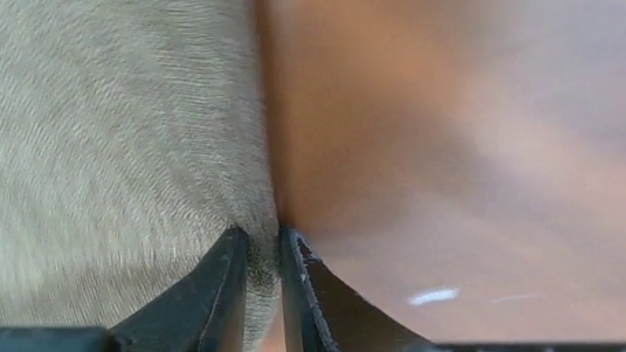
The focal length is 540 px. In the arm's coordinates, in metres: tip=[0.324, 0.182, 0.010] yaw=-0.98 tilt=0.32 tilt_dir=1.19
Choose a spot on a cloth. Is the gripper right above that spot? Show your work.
Cloth: pixel (43, 141)
Where the gripper would land: (263, 238)
Offset right in the image ≈ -0.052 m
Offset up in the image ≈ 0.032 m
Image right, in the arm's axes = (cos(yaw), sin(yaw)) = (cos(-0.98), sin(-0.98)) = (0.557, -0.830)
Image up, in the arm's axes = (-sin(yaw), cos(yaw)) = (0.830, 0.557)
Move = offset right * image right + offset up * image up = -0.052 * (0.557, -0.830) + 0.032 * (0.830, 0.557) = (-0.002, 0.061) m
New position = tip + move = (0.324, 0.182) + (-0.002, 0.061) = (0.322, 0.243) m
Length of the move = sqrt((-0.002)^2 + 0.061^2) = 0.061 m
Lined up (within 0.02 m)? 0.061 >= 0.02, so no
